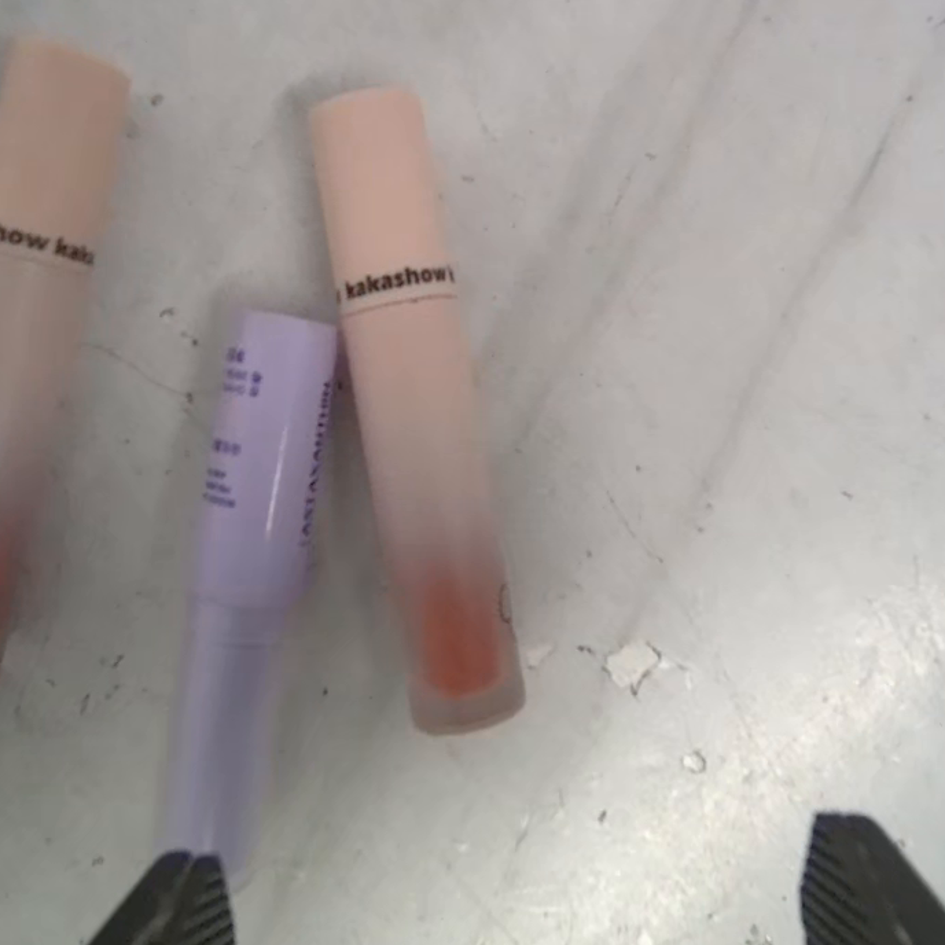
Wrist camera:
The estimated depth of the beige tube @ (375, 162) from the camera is 14.0 centimetres.
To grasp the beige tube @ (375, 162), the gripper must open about 1.8 centimetres.
